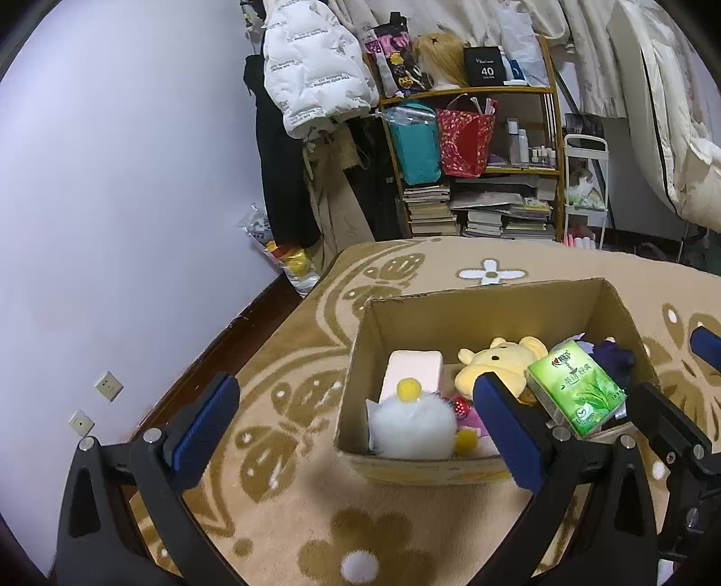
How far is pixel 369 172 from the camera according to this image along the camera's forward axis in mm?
1129

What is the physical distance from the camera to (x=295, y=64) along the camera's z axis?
61.6 centimetres

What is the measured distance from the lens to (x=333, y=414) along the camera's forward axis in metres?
0.292

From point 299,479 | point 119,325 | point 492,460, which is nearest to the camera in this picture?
point 492,460

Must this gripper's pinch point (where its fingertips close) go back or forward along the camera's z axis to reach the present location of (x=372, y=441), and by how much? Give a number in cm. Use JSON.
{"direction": "forward", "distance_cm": 3.4}

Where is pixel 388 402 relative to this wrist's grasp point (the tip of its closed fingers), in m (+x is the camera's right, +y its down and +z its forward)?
(0.022, 0.038, 0.046)

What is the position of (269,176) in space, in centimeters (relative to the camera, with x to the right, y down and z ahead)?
(-33.6, -45.2, 96.7)

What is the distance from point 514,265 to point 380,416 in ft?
1.238

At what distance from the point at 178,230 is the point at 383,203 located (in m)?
0.864

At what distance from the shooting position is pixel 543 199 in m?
0.910

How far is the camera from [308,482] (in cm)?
23.0

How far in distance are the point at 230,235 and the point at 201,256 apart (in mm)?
167

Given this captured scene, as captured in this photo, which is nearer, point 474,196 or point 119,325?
point 119,325

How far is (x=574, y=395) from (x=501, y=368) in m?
0.065

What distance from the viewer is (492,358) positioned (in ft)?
0.664

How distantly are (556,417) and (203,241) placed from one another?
1.157m

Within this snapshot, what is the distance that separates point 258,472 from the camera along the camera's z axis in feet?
0.835

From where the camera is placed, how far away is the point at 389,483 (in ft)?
0.690

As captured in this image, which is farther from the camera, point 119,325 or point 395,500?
point 119,325

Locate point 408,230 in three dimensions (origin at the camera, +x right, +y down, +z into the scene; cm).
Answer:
(22.9, -27.9, 118.1)

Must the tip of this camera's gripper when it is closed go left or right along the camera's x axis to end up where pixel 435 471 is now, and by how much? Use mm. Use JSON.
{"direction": "right", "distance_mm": 53}

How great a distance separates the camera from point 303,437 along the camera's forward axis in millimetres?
277

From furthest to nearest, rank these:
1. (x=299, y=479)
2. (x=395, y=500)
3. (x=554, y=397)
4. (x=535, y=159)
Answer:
(x=535, y=159), (x=299, y=479), (x=395, y=500), (x=554, y=397)

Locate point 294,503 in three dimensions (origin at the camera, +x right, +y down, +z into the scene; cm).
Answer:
(-6.1, 20.6, 21.2)

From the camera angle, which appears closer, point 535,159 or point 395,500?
point 395,500

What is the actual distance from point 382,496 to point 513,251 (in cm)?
45.0

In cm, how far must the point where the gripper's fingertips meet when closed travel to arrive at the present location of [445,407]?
8.3
